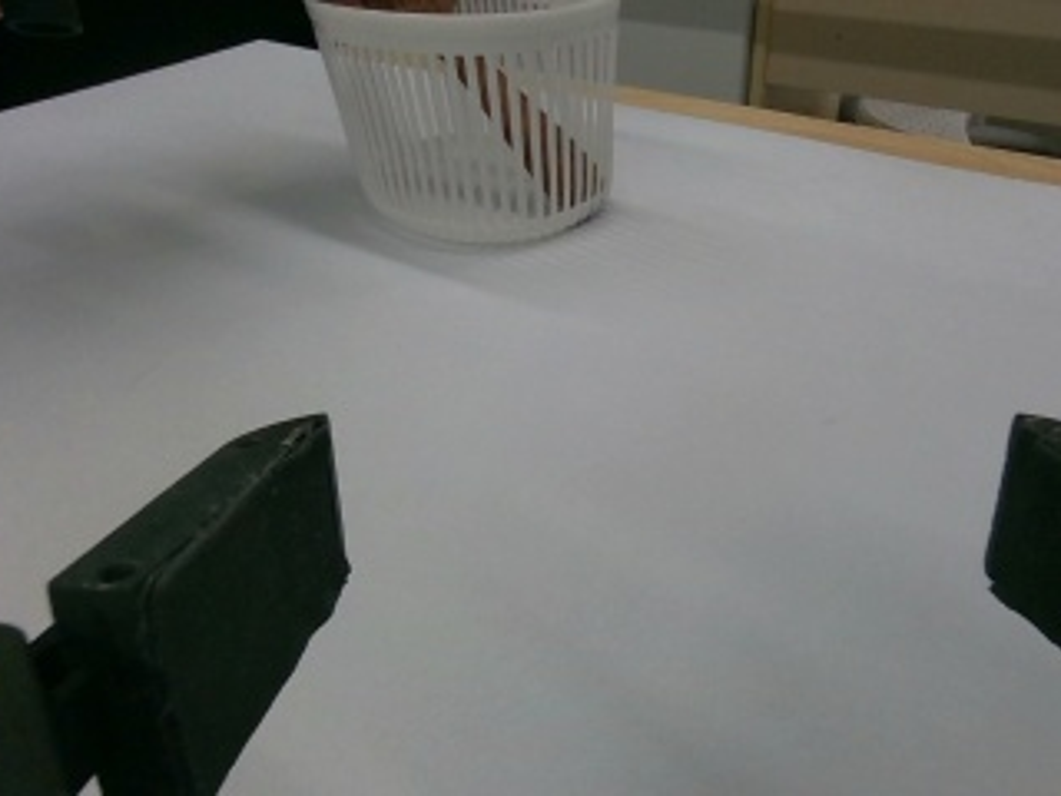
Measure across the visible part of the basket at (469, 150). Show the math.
Real size ≈ 11.8 cm
Opposite edges: (343, 122), (611, 122)
Apparent size = 611 - 343 = 268 px
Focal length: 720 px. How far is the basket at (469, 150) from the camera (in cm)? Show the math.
Distance = focal length * real size / apparent size = 720 * 11.8 / 268 = 31.7 cm
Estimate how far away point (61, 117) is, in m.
0.485
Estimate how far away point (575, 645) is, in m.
0.171
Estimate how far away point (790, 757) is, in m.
0.150
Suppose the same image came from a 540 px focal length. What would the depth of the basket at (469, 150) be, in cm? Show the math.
Distance = focal length * real size / apparent size = 540 * 11.8 / 268 = 23.8 cm
